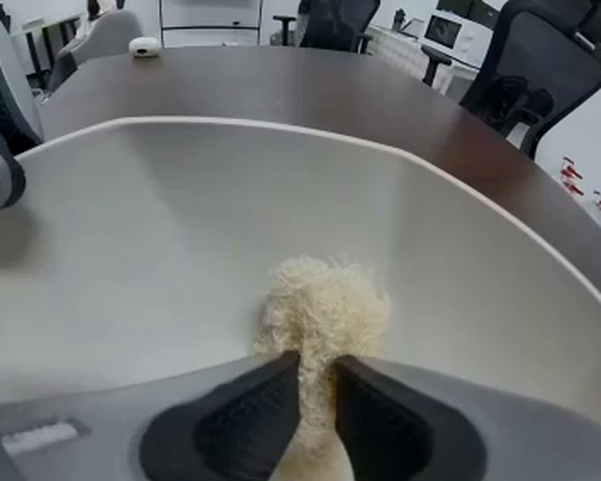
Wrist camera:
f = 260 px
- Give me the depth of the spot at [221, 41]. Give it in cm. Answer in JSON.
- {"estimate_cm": 292.4}
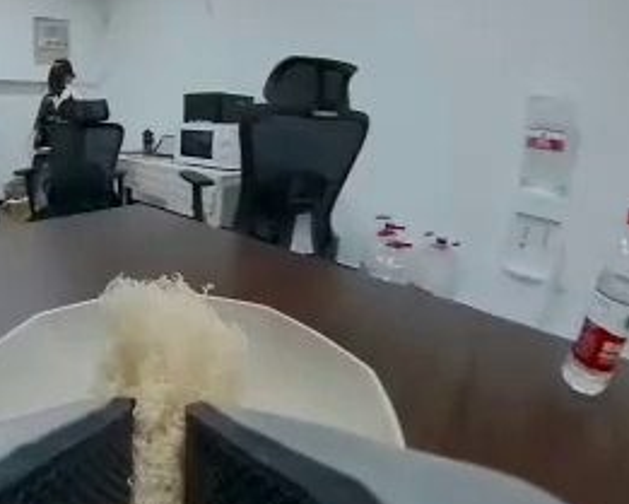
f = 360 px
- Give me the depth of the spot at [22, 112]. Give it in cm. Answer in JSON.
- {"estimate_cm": 295.1}
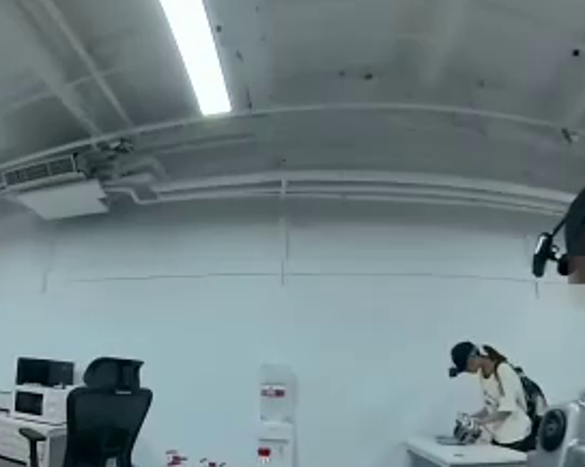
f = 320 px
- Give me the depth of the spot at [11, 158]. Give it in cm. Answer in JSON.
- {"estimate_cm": 301.9}
